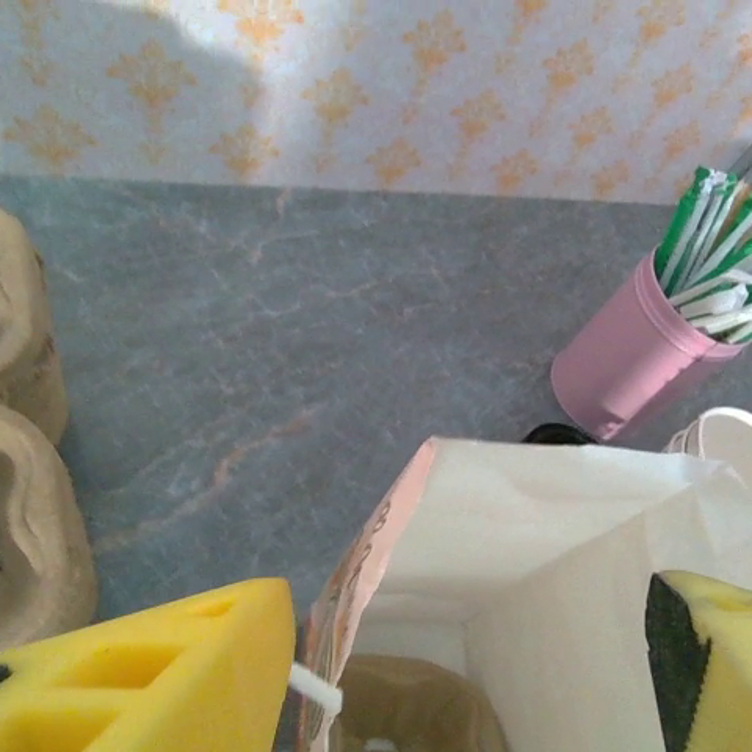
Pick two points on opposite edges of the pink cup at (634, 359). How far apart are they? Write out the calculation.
Physical size ≈ 9.5 cm
Opposite edges: (592, 316), (673, 398)
Apparent size = √((673 - 592)² + (398 - 316)²) = 115 px
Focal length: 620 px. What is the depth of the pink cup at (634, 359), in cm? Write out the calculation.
Depth = focal length · physical size / apparent size = 620 · 9.5 / 115 = 51.2 cm
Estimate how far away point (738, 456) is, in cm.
45.5
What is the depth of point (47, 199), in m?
0.478
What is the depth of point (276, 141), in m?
0.539
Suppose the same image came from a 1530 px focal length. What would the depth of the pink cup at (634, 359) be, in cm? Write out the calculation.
Depth = focal length · physical size / apparent size = 1530 · 9.5 / 115 = 126.4 cm
